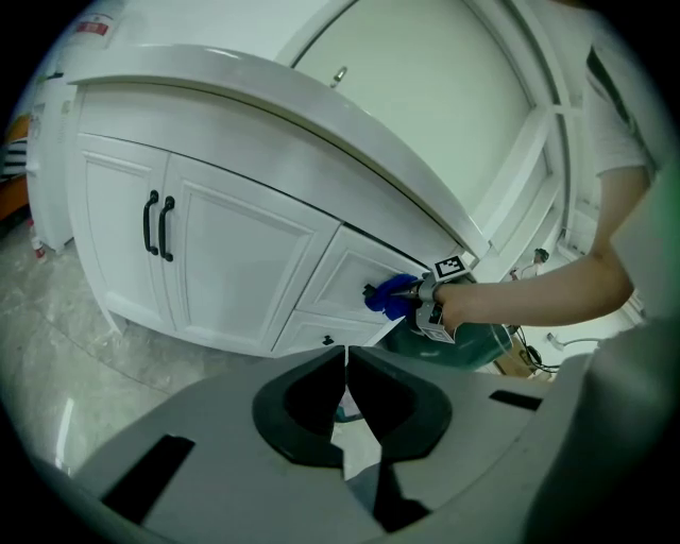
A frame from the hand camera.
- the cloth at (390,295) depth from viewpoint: 14.4 inches
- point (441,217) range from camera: 9.3 inches
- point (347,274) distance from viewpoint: 12.2 inches
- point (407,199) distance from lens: 9.5 inches
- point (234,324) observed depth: 12.7 inches
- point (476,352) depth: 20.9 inches
